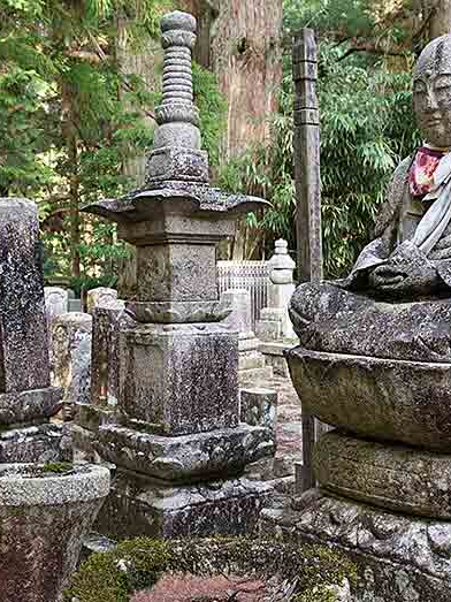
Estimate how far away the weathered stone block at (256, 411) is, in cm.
556.2
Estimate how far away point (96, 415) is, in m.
5.867
